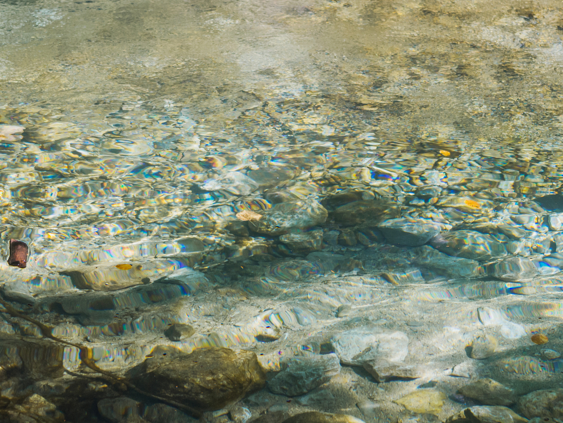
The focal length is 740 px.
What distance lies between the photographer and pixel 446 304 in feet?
8.67

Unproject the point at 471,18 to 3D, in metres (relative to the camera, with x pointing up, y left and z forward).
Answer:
(1.33, -1.31, 5.01)

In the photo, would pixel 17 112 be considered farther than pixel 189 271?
Yes

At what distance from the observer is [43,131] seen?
359 centimetres

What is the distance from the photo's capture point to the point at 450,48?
4534 mm

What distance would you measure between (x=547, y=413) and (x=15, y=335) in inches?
65.4

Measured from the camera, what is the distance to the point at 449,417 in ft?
7.13

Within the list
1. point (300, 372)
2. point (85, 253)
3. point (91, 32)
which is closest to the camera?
point (300, 372)

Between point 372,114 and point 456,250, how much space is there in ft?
3.69

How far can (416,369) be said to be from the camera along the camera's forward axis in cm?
239

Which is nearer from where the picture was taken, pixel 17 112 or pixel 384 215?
pixel 384 215

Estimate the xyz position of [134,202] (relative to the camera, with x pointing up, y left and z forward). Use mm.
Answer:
(40, 618, 3108)

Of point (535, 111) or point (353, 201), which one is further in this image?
point (535, 111)

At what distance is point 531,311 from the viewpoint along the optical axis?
259cm

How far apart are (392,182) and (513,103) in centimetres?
102

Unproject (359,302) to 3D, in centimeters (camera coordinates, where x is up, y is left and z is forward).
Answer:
(-32, -28, 266)

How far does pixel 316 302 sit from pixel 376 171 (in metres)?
0.88

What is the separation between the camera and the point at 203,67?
4.29 m

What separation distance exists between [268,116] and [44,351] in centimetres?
179

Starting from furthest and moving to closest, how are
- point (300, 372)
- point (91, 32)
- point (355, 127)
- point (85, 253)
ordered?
point (91, 32), point (355, 127), point (85, 253), point (300, 372)

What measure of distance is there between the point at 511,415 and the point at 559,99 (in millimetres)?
2200

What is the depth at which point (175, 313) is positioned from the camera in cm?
260

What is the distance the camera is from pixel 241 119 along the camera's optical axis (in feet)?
12.2
